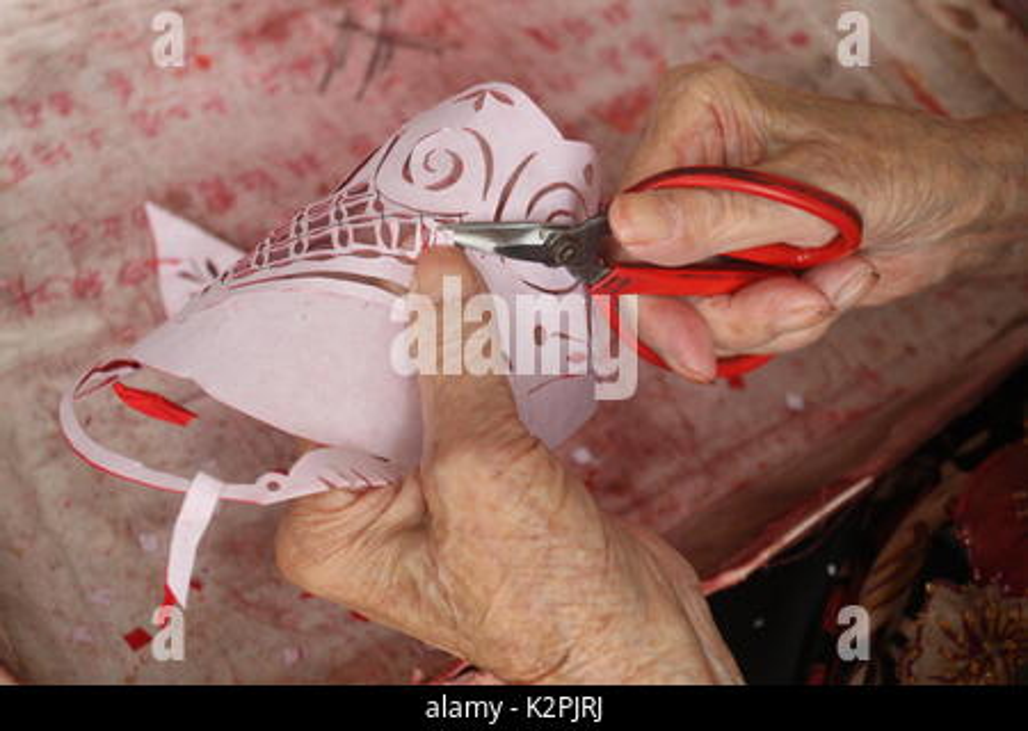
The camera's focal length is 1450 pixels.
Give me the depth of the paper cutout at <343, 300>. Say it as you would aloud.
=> Forty-two centimetres
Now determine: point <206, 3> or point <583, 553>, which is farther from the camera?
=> Point <206, 3>
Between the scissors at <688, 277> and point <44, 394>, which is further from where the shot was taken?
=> Point <44, 394>
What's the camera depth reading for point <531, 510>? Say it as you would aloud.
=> Thirty-nine centimetres
